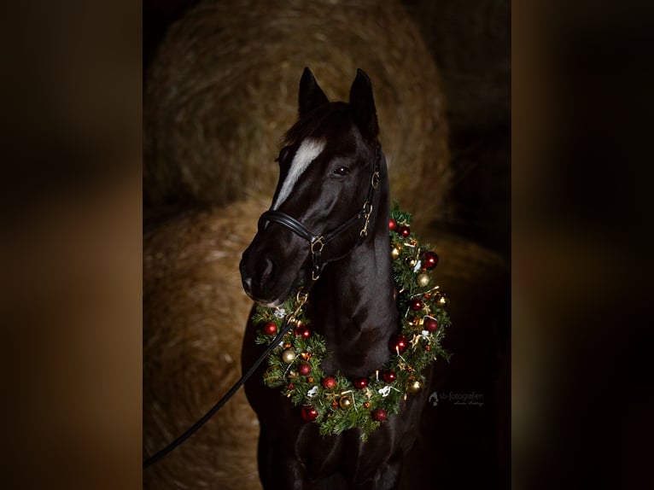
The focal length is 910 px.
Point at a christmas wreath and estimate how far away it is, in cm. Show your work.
Position in the image: (389, 377)
Opposite edges: (295, 405), (437, 263)
Size in the image = sqrt((437 - 295)**2 + (405 - 263)**2) = 201 px
Real size ~ 56.7 cm
Depth = focal length * real size / size in the image = 910 * 56.7 / 201 = 256.7 cm
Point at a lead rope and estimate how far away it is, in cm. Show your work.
Position in the image: (234, 387)
Opposite edges: (145, 468), (309, 287)
Size in the image = sqrt((309 - 145)**2 + (468 - 287)**2) = 244 px
Real size ~ 67.2 cm
Depth = focal length * real size / size in the image = 910 * 67.2 / 244 = 250.6 cm
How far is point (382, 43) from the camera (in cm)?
292.4
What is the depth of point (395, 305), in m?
2.655
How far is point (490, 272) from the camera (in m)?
2.974
